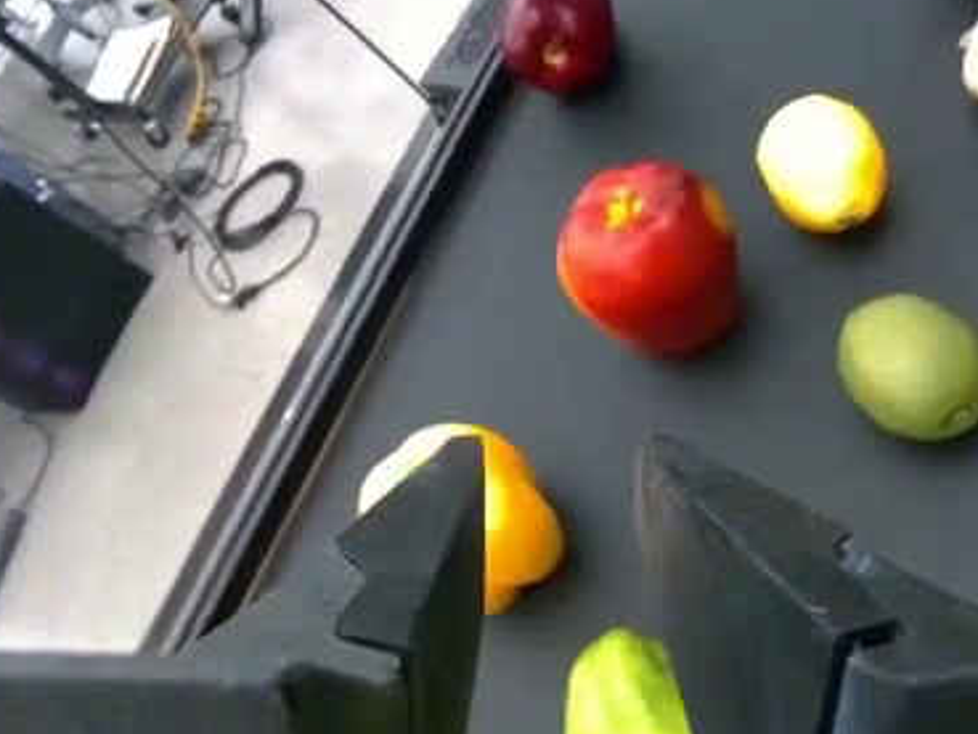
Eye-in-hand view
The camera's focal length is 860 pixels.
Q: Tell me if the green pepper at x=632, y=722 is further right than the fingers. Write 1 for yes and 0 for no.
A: 1
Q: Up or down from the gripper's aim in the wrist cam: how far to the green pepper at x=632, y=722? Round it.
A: 0.17 m down in the wrist view.
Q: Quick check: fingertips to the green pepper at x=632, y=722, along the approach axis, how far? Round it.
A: About 0.13 m, forward only.
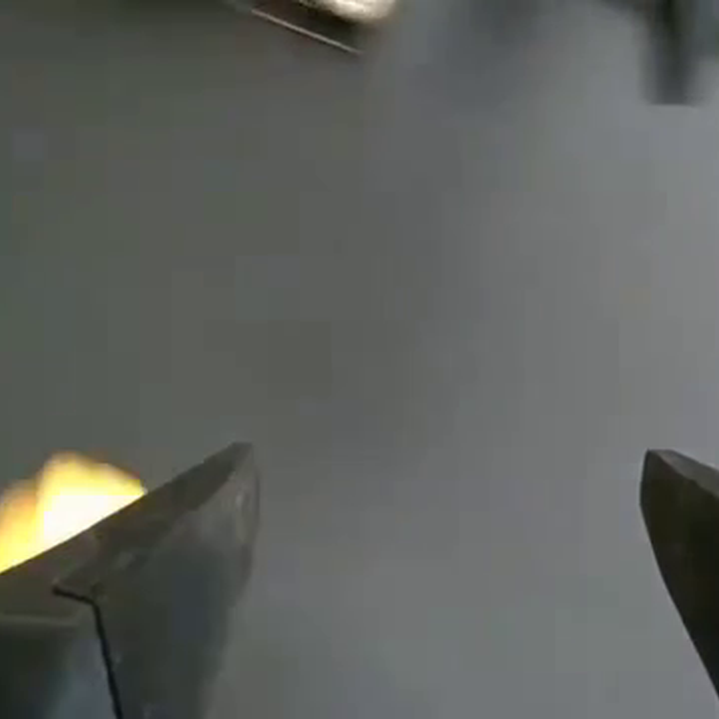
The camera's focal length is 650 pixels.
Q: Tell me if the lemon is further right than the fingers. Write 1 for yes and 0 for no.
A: 0
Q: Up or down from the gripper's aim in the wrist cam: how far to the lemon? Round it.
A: 0.07 m down in the wrist view.
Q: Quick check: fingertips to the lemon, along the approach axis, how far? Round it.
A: About 0.09 m, forward only.
